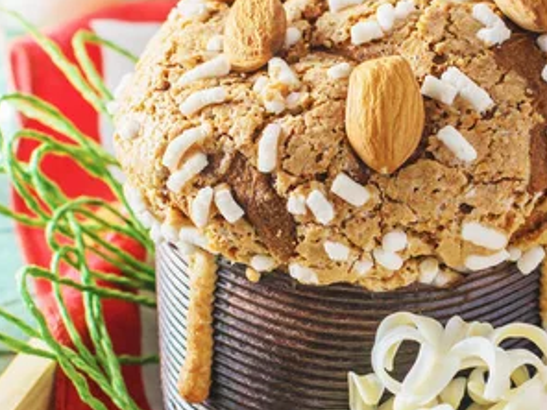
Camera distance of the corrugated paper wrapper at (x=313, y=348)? 45.1 cm
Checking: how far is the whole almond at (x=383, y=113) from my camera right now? 42.3 cm
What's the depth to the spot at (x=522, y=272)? 45.1 cm
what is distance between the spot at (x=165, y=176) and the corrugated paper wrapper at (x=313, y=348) 4.5 cm
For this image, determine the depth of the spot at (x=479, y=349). 43.7 cm
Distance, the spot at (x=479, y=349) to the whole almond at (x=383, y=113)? 5.0 cm
